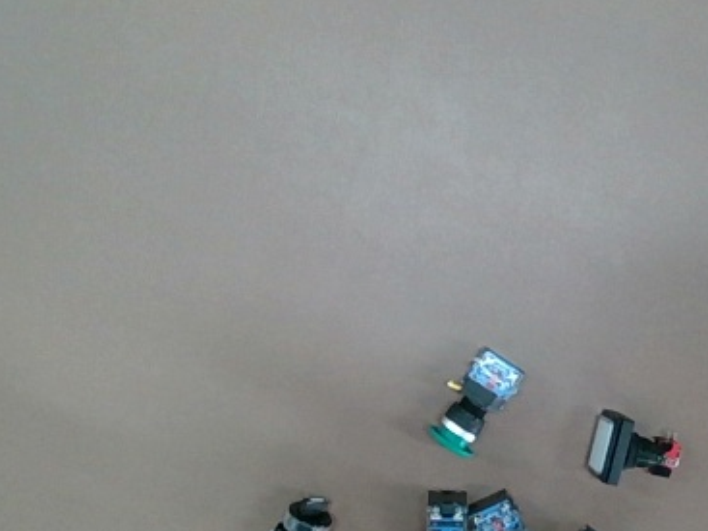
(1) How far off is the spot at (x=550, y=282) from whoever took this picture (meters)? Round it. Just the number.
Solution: 0.55
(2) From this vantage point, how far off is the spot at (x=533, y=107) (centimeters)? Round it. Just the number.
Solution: 55
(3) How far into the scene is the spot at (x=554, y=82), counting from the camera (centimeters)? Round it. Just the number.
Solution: 54
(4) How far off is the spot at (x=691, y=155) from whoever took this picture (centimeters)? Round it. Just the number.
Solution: 53
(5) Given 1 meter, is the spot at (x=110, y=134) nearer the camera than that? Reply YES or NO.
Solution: YES
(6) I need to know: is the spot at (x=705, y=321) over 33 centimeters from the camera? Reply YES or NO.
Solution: YES
